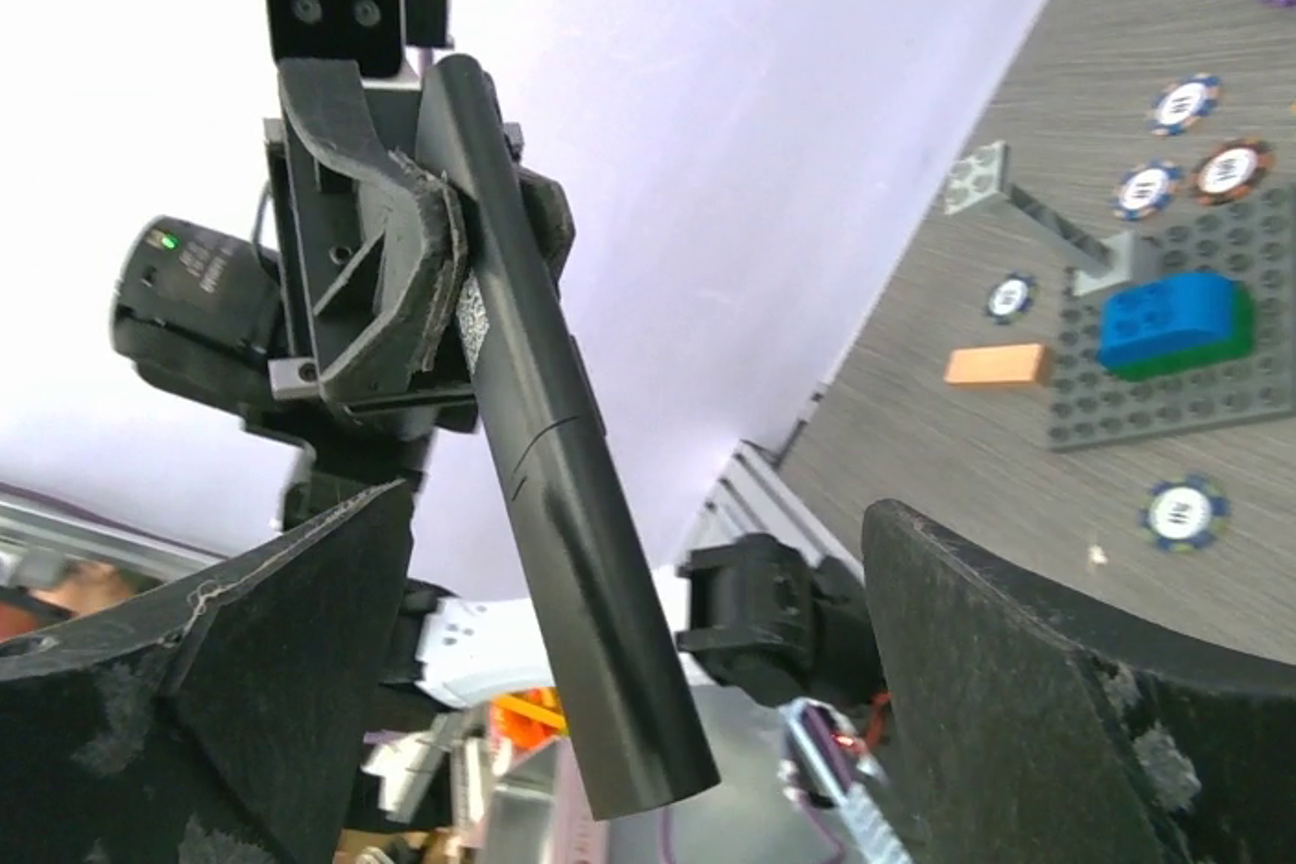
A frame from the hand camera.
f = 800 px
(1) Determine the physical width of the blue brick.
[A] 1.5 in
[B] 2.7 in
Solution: [A] 1.5 in
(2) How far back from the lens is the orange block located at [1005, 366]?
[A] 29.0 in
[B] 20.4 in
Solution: [B] 20.4 in
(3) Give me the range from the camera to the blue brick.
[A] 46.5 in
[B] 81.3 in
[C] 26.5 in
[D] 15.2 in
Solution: [D] 15.2 in
